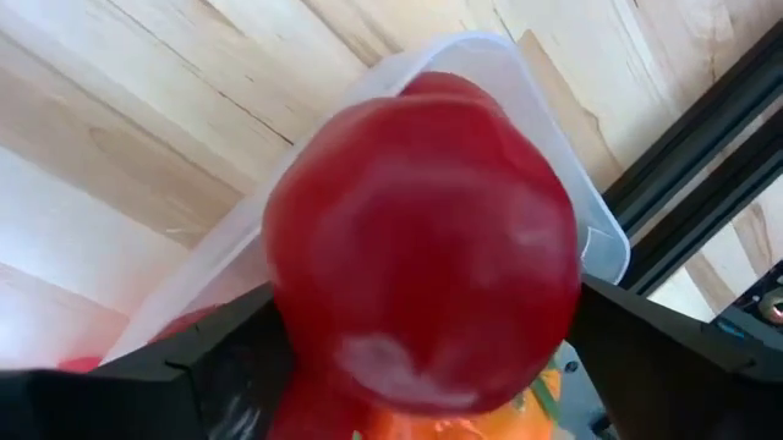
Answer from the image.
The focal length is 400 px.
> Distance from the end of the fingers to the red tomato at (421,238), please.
Estimated at 4.2 cm.
